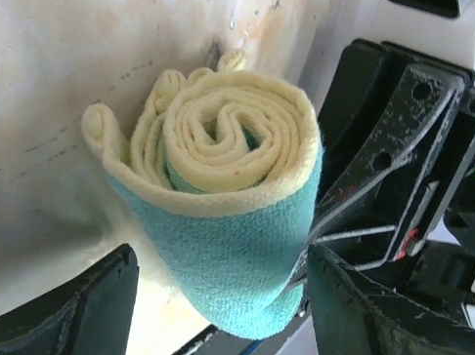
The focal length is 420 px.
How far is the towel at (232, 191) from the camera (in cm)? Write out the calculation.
True size ≈ 5.7 cm
Edges: (150, 238), (320, 142)
Apparent size = sqrt((320 - 150)^2 + (238 - 142)^2) = 195 px
Distance from the camera = focal length * true size / apparent size = 420 * 5.7 / 195 = 12.3 cm
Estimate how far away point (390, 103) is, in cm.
18.4
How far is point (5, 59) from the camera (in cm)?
9.5
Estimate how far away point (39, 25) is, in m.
0.098
